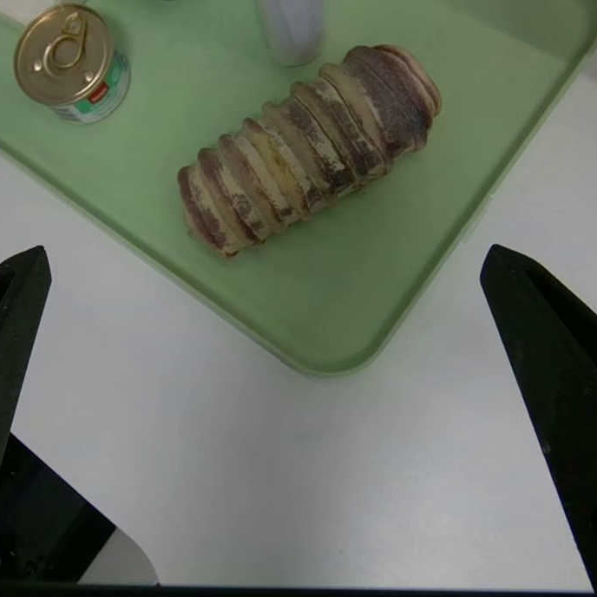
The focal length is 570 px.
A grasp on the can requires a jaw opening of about seven centimetres.
